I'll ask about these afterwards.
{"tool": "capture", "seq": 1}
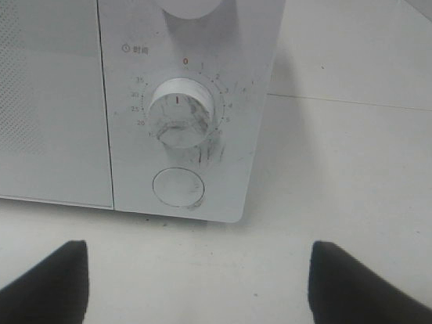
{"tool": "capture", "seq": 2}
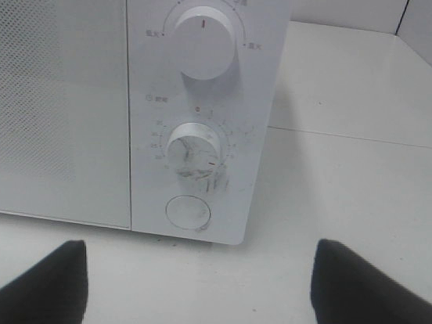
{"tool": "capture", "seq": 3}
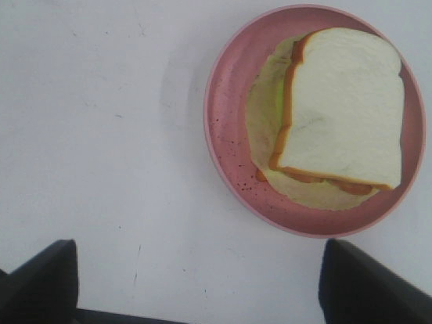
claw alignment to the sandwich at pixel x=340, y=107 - 4.7 in right and 0.1 in up
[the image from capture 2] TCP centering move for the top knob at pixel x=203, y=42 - 0.1 in right and 2.3 in up
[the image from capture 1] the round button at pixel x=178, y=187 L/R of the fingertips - Left
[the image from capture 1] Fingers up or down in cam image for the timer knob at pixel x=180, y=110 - Up
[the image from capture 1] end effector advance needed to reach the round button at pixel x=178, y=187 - 5.7 in
